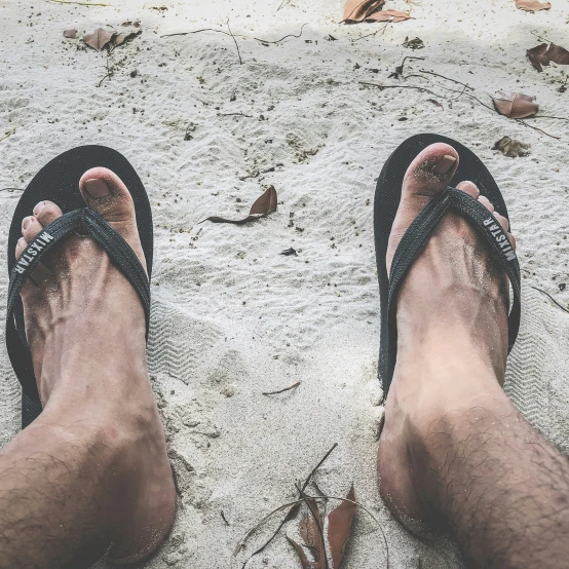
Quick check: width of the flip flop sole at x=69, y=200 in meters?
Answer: 0.097 metres
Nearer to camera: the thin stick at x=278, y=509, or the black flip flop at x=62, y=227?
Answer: The thin stick
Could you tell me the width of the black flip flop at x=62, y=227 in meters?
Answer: 0.093 metres
